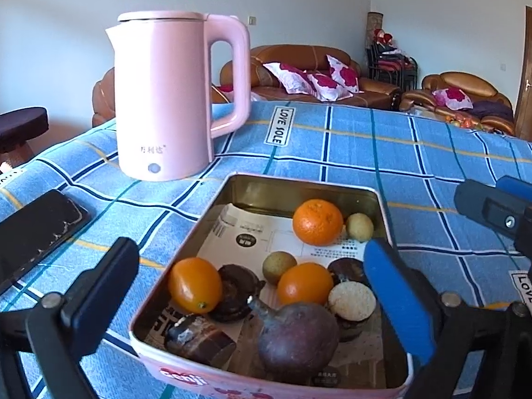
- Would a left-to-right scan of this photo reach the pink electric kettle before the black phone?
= no
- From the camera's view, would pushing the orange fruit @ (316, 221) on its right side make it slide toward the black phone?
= yes
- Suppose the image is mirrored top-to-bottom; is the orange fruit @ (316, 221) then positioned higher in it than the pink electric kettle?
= yes
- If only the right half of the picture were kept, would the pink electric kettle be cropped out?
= yes
